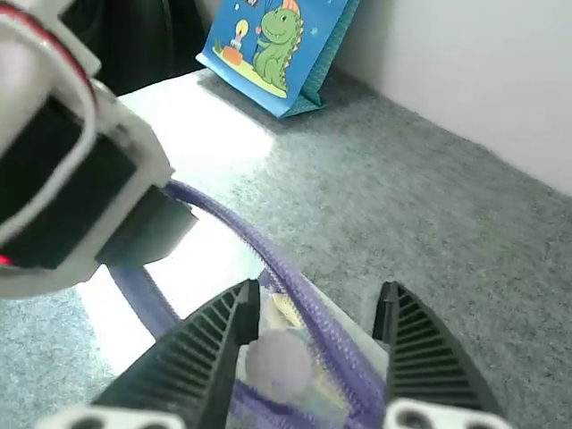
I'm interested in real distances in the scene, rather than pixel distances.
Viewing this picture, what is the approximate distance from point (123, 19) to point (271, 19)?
0.33 meters

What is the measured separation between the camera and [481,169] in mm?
447

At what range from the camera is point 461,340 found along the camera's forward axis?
308mm

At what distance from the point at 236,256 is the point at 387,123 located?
27.0 centimetres

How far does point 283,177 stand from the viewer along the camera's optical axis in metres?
0.44

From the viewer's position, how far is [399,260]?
0.36 m

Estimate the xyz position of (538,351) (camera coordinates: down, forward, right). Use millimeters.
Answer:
(102, 302, 182)

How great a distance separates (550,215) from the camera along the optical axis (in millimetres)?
399

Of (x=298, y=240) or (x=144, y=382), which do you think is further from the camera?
(x=298, y=240)

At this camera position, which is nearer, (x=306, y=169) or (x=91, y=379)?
(x=91, y=379)

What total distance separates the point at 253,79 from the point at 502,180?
31.2 centimetres

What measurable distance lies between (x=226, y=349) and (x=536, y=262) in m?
0.35

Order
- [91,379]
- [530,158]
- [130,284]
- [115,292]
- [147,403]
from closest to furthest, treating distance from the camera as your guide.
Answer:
[147,403], [130,284], [91,379], [115,292], [530,158]

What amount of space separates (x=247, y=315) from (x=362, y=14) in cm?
47.9

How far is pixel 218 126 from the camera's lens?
19.76 inches

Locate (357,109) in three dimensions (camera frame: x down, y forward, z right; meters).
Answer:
(-0.139, 0.529, 0.081)

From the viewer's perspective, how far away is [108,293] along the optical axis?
0.34 meters

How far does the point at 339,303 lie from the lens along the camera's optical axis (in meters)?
0.33

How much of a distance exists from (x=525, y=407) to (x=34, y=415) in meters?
0.33

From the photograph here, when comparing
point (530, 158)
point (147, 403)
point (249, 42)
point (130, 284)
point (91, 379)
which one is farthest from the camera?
point (249, 42)

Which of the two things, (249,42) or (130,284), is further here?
(249,42)

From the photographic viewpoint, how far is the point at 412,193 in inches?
16.50

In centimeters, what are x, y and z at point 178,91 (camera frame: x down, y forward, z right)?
(-17.2, 56.0, -16.2)
